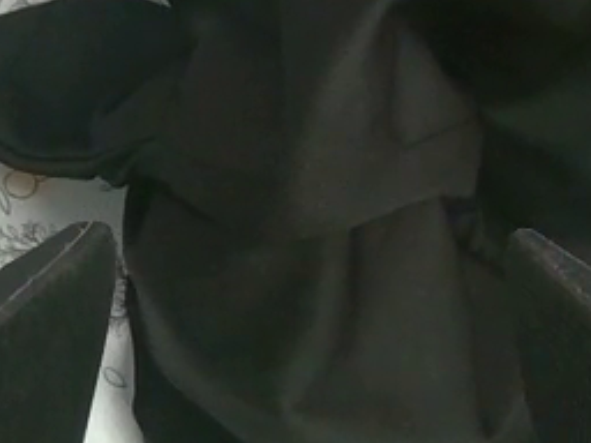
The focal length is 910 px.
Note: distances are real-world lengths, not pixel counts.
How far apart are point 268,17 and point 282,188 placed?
1.32 inches

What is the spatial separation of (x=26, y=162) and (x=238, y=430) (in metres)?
0.079

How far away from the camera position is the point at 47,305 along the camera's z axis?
0.385 ft

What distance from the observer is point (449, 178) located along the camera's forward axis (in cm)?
18.7

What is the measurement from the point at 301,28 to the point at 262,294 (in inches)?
2.38

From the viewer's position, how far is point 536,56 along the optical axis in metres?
0.219

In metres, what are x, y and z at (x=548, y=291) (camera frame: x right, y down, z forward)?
(0.034, 0.009, 0.123)

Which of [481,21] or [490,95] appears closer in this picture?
[481,21]

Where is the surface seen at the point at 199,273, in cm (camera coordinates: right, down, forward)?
(-2.1, 1.1, 20.0)

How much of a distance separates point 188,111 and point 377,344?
70 mm

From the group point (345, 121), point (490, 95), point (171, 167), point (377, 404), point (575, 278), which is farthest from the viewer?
point (490, 95)

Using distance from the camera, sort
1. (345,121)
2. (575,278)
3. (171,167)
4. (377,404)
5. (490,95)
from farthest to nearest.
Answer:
(490,95)
(377,404)
(171,167)
(345,121)
(575,278)

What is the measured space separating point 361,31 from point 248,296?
65 millimetres

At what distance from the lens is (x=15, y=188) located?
23.5 cm

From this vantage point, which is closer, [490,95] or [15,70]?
[15,70]

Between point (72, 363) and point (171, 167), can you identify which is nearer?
point (72, 363)

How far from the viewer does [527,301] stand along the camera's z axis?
0.135m

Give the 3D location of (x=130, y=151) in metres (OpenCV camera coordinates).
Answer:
(-0.035, -0.015, 0.194)

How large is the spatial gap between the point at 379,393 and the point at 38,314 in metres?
0.115

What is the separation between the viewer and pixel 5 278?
0.119m

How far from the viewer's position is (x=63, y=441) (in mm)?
128

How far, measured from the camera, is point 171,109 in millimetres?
189

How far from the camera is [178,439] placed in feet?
0.801
